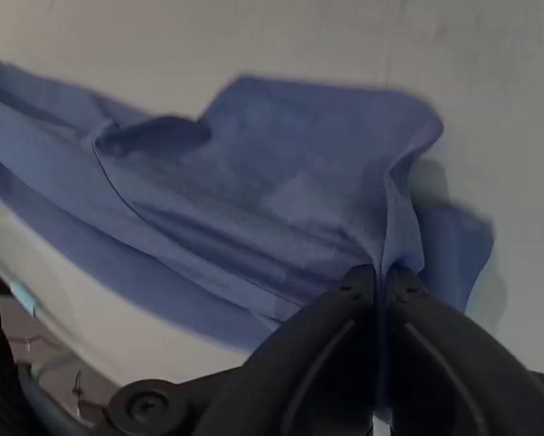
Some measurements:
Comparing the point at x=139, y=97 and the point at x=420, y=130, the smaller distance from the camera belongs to the point at x=420, y=130.
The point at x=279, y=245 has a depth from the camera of 218 mm.
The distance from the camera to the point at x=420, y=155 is 214 mm.
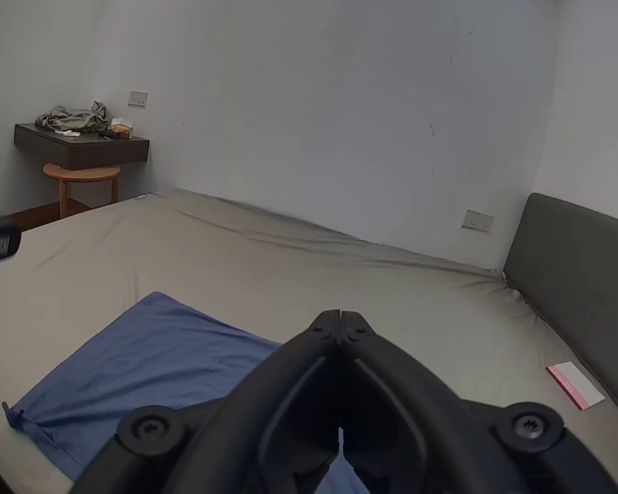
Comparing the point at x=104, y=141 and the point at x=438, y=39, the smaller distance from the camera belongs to the point at x=438, y=39.
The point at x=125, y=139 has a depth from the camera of 1327 mm.
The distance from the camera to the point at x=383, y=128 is 1229 mm.
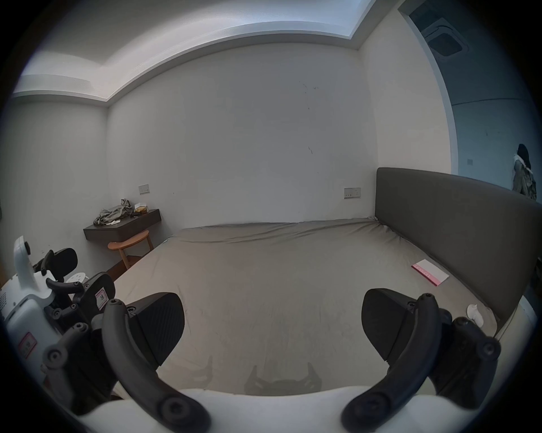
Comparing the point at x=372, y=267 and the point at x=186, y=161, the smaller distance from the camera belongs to the point at x=372, y=267.
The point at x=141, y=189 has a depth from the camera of 1451 mm.
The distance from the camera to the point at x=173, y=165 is 1365 mm.
